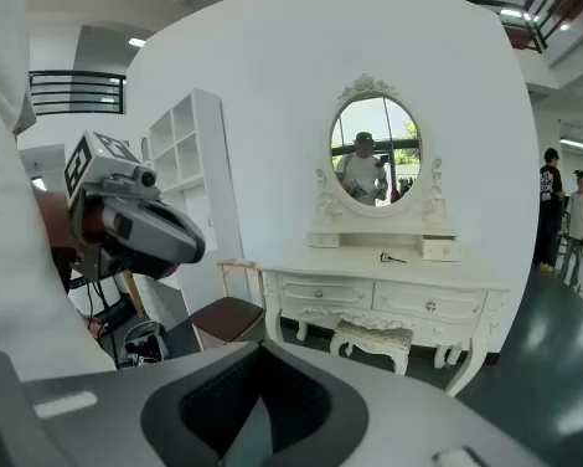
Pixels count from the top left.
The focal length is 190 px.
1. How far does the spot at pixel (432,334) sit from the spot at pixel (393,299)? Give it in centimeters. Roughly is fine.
That's roughly 21 centimeters.
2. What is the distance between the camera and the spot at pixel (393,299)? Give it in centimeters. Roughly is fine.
About 62 centimeters from the camera.
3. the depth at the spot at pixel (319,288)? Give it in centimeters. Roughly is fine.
About 72 centimeters.
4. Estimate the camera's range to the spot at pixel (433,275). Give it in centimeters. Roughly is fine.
The depth is 58 centimeters.
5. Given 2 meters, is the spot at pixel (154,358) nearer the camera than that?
Yes.
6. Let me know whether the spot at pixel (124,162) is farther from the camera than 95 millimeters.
Yes.
